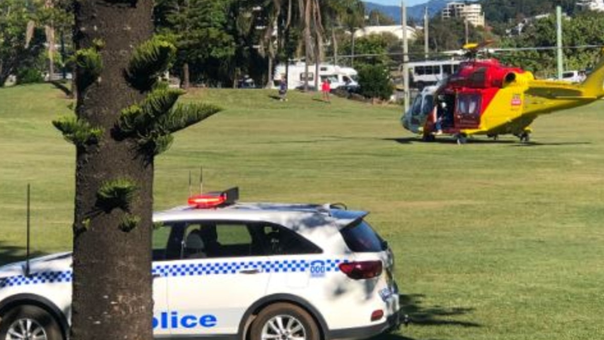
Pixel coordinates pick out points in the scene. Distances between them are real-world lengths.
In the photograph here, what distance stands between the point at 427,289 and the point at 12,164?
2227 cm

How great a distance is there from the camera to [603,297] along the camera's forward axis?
497 inches

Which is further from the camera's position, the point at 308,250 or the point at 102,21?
the point at 308,250

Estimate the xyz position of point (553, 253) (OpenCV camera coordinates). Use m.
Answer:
(3.86, 1.28, 16.37)

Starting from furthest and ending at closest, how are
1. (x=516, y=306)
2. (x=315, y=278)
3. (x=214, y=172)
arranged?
1. (x=214, y=172)
2. (x=516, y=306)
3. (x=315, y=278)

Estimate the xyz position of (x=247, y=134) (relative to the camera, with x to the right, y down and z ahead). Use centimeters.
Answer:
(-257, -167, 5047)

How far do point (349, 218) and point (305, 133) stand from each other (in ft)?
135

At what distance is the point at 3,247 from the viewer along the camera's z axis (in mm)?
17506

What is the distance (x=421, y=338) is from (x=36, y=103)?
205ft

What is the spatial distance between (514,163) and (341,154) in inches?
261

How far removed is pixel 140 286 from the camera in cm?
433

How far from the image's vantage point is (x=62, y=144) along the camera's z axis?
1683 inches

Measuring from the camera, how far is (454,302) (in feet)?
40.8

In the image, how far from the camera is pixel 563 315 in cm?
1151

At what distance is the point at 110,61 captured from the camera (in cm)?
420

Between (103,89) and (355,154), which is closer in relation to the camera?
(103,89)

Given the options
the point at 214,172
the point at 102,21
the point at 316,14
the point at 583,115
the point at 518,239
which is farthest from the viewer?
the point at 316,14

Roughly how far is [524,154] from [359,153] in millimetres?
5704

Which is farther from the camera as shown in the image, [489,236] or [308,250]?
[489,236]

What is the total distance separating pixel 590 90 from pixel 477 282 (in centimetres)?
2516

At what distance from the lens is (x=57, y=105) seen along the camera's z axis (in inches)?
2695

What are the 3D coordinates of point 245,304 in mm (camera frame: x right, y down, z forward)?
(-482, 1138, 9048)

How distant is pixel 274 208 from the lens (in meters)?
9.76
